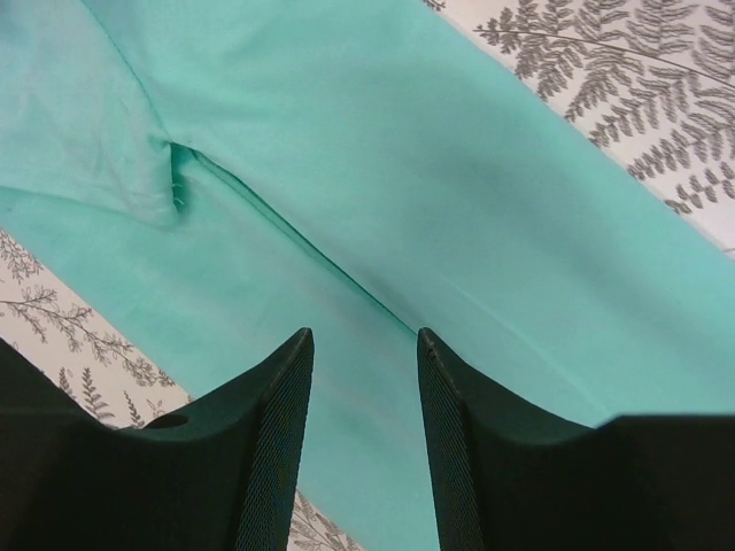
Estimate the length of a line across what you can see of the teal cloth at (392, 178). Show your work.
Real span ≈ 21.4 cm
Opposite edges: (210, 388), (495, 62)
Apparent span = √((495 - 210)² + (388 - 62)²) = 433 px
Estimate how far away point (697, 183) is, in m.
0.167
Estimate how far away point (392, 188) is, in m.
0.197
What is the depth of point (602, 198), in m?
0.176
